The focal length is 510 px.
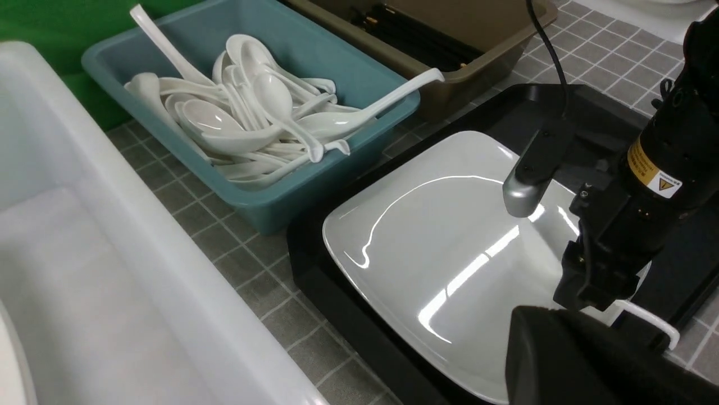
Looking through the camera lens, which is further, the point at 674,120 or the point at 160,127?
the point at 160,127

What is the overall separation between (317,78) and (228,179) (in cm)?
18.4

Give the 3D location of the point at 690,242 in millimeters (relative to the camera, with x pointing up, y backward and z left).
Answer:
(-32, -493, -318)

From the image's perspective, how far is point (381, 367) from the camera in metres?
0.379

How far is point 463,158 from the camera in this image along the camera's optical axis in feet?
1.741

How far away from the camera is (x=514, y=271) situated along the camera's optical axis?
462 millimetres

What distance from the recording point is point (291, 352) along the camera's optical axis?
1.359 feet

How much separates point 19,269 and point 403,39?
0.536 m

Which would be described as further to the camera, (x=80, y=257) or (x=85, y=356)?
(x=80, y=257)

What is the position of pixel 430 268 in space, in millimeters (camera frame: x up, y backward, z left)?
(-54, -459, -63)

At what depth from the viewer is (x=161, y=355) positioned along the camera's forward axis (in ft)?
1.332

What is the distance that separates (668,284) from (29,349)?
21.59 inches

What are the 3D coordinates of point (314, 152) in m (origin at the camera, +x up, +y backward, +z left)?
(0.048, -0.432, 0.040)

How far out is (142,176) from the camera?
21.33 inches

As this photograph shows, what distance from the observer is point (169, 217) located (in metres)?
0.320

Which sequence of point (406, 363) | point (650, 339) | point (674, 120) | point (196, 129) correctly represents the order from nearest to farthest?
point (674, 120) → point (406, 363) → point (650, 339) → point (196, 129)

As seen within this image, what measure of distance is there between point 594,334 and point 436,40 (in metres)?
0.671

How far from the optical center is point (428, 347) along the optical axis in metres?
0.404

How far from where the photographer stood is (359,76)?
1.800 ft

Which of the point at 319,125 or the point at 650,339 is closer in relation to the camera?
the point at 650,339

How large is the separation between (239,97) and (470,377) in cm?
35.5

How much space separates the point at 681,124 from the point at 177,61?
49.0cm

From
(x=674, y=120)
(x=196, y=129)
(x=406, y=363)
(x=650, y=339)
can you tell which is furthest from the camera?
(x=196, y=129)
